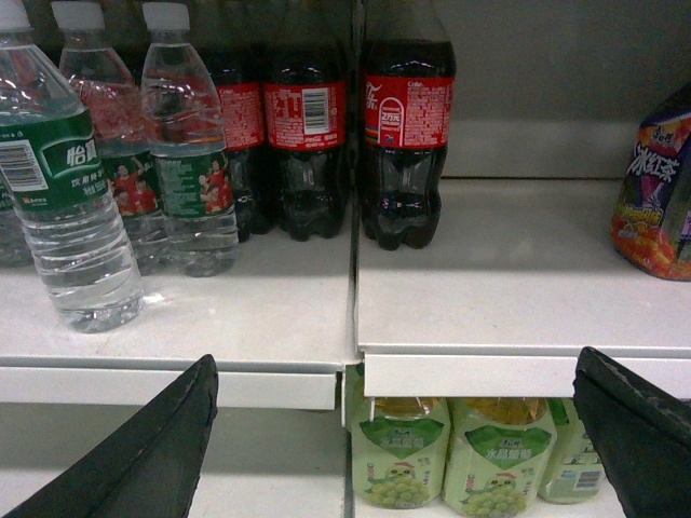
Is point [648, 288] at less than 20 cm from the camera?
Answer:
no
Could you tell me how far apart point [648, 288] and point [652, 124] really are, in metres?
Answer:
0.143 m
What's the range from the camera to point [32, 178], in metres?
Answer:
0.264 m
